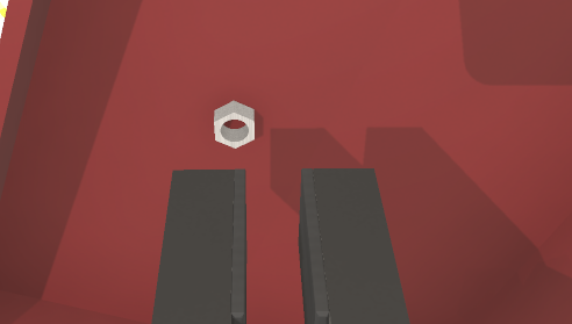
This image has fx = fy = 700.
Which is closer to where the photo was taken from, the spot at (321, 2) or the spot at (257, 152)? -> The spot at (321, 2) is the nearer one.
Which is closer to where the photo was taken from, the spot at (550, 174) or the tray at (359, 38)? -> The tray at (359, 38) is the nearer one.
Which is closer to where the photo was taken from, the spot at (510, 228) or the spot at (478, 34)? -> The spot at (478, 34) is the nearer one.
How far from the camera would you say the nut at (234, 135) is? Use cm. -> It's roughly 17.2 cm from the lens.
What's the 3D distance the spot at (87, 151) to the tray at (359, 38)? Use cm. -> It comes to 7.4 cm.
depth from camera for the spot at (448, 23)
Use cm. -> Its depth is about 15.8 cm.
How far does the spot at (87, 151) lie from the point of view of this shot? Use cm. -> Close to 17.6 cm.
Compute the norm of the vector from the nut at (234, 135) to the spot at (257, 152). Use cm. -> Around 1.0 cm, point to point.
